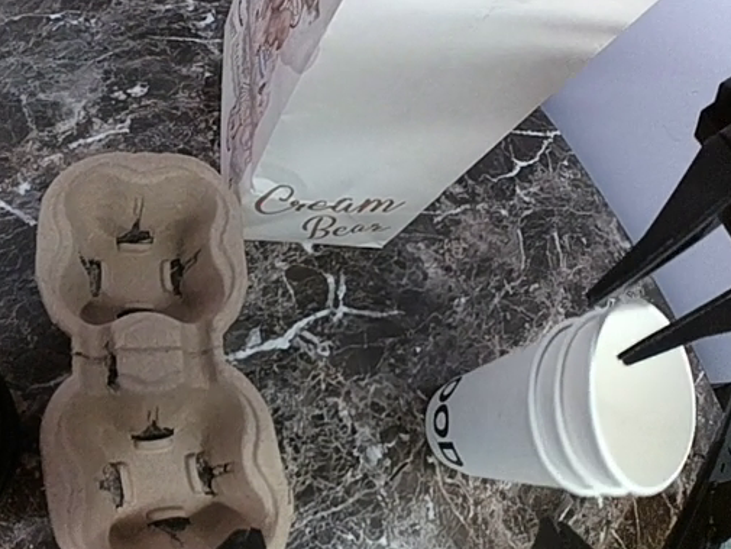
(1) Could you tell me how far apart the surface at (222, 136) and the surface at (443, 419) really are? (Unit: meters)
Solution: 0.232 m
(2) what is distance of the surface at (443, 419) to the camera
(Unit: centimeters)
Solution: 27.8 cm
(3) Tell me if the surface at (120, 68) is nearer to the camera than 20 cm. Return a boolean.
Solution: false
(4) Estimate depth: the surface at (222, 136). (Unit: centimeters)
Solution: 32.1 cm
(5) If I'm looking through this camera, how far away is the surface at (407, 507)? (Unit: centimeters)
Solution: 27.0 cm
